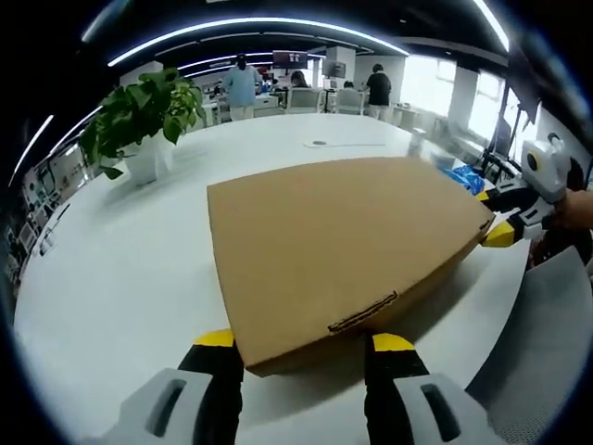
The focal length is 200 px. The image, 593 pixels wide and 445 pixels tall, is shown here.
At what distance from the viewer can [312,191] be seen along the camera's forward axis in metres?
0.15

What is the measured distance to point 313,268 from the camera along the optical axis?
0.10m

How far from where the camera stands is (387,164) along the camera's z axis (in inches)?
7.94

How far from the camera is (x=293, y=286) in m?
0.09

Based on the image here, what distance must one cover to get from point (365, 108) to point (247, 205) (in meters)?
3.67

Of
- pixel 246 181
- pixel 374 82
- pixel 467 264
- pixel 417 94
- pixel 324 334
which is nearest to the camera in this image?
pixel 324 334

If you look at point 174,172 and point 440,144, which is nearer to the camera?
point 174,172

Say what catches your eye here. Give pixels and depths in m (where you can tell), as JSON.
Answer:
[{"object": "closed brown cardboard shoe box", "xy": [343, 241], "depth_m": 0.115}, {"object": "white table", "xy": [120, 278]}, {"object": "potted plant", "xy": [139, 116]}]

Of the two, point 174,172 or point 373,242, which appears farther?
point 174,172

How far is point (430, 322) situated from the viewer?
16.5 centimetres

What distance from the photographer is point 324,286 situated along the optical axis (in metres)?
0.09

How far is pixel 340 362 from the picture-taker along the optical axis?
14.4cm

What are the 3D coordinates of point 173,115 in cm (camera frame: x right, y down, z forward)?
(-31.2, -29.9, 31.0)

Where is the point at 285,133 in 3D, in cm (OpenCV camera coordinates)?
(-6.7, -36.9, 59.5)

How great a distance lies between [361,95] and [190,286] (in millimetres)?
3438

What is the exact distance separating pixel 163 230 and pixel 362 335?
0.31m

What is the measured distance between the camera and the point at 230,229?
118 millimetres

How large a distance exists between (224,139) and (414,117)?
4559 mm
